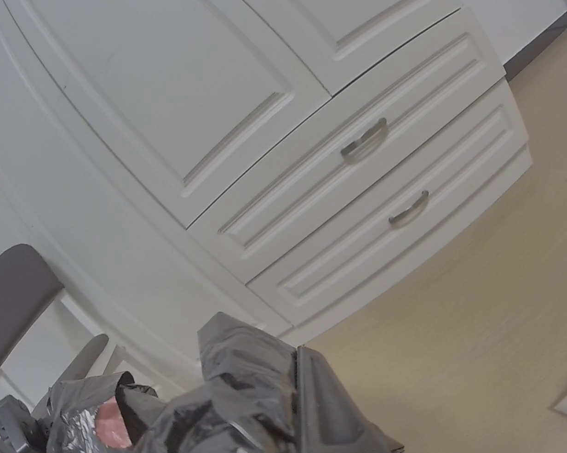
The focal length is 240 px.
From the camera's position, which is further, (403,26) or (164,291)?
(164,291)

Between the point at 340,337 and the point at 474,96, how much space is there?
0.65m

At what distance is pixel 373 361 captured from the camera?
1.466 ft

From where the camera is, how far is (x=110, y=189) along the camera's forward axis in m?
0.46

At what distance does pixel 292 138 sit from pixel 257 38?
200 mm

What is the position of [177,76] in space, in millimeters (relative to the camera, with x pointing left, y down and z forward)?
(203, -283, 387)

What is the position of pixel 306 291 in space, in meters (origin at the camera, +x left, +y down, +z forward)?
(-0.056, 0.155, 0.558)

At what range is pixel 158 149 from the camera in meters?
0.43

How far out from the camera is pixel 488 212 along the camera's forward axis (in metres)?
0.49

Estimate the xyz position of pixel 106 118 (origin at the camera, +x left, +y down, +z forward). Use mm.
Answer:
(371, -226, 405)

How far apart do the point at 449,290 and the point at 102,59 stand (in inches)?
34.69

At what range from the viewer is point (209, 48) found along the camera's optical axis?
0.37 meters

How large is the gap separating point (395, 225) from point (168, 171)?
495 millimetres

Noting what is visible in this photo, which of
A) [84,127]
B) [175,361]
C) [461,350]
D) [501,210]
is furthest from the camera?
[175,361]

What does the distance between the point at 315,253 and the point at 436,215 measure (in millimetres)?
296

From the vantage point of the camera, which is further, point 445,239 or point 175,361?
point 175,361

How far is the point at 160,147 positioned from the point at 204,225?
183mm

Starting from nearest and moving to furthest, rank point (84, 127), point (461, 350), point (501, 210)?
point (461, 350)
point (84, 127)
point (501, 210)

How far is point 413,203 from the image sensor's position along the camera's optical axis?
473 millimetres

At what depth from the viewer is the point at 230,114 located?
41.7 cm

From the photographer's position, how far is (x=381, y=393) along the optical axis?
0.38 meters

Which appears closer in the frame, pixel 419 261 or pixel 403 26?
pixel 403 26

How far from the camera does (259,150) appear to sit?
0.44m
